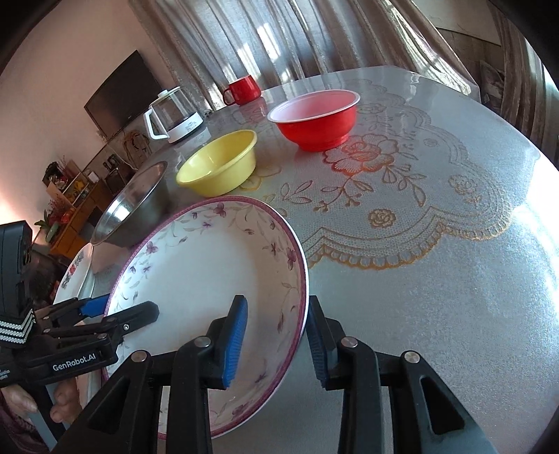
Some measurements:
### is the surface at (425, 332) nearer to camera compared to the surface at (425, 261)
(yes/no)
Yes

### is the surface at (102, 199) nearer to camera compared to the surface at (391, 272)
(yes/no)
No

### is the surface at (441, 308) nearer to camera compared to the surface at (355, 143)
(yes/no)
Yes

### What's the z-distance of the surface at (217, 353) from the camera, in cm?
7.2

